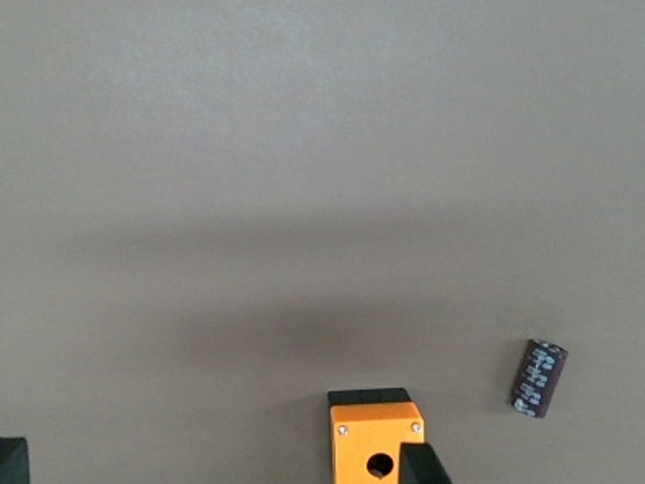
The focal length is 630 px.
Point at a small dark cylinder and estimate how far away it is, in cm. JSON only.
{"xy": [536, 374], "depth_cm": 53.9}
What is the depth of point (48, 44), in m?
0.518
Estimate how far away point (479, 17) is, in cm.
51.1
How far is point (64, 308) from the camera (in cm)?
55.4
